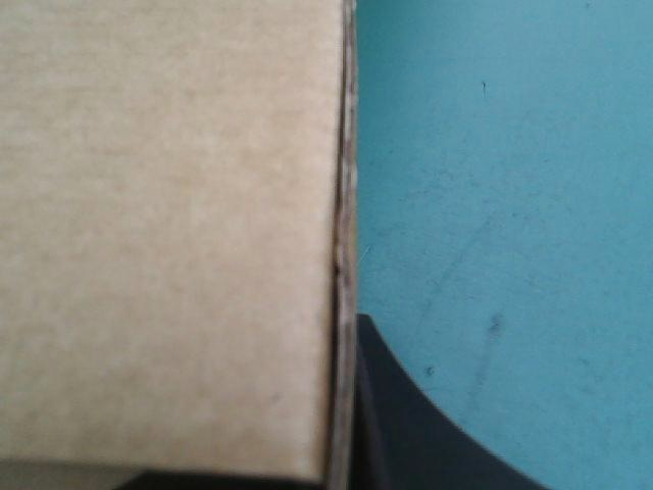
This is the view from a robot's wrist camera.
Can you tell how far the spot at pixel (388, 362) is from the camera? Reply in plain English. The range from the camera to the spot at pixel (388, 362) is 3.8 inches.
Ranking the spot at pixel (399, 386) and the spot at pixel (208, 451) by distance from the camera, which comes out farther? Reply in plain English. Of the spot at pixel (399, 386) and the spot at pixel (208, 451), the one sitting further away is the spot at pixel (399, 386).
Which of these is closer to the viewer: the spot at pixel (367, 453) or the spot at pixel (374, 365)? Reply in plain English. Between the spot at pixel (367, 453) and the spot at pixel (374, 365), the lens is nearest to the spot at pixel (367, 453).
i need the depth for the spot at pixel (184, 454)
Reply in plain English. From the viewpoint of this photo, the spot at pixel (184, 454) is 2.5 inches away.
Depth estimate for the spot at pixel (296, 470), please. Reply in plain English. The spot at pixel (296, 470) has a depth from the camera of 2.4 inches.
